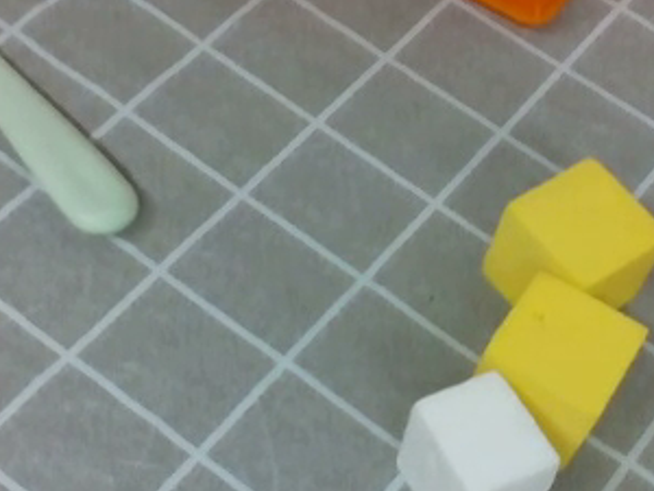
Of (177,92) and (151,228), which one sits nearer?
(151,228)

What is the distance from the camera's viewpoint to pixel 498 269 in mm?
415

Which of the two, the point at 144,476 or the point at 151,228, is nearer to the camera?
the point at 144,476

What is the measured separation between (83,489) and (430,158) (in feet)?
0.541

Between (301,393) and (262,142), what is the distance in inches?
3.77

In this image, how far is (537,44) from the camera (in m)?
0.485

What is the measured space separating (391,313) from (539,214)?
0.056 m

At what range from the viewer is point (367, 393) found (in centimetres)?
39.3

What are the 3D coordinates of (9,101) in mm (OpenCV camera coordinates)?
(-102, -46, 436)

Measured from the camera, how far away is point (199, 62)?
18.14 inches

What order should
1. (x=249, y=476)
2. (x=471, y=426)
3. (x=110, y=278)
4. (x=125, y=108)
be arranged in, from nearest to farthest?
(x=471, y=426) → (x=249, y=476) → (x=110, y=278) → (x=125, y=108)

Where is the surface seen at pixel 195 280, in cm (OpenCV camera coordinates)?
(-4.1, 1.1, 41.0)

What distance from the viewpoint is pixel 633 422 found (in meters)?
0.398

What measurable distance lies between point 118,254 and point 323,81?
0.330 ft

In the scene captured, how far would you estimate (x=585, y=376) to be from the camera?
362 mm

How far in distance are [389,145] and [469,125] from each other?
31 mm

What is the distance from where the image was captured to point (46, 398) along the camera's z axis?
0.381 metres

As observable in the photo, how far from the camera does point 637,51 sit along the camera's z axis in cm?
48.9

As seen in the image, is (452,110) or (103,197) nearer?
(103,197)

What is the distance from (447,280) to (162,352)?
94 millimetres

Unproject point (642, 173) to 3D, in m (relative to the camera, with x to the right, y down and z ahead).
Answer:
(0.108, -0.025, 0.456)

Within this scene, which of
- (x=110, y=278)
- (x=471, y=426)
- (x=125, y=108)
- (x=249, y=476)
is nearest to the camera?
(x=471, y=426)

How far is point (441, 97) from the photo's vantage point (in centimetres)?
46.6
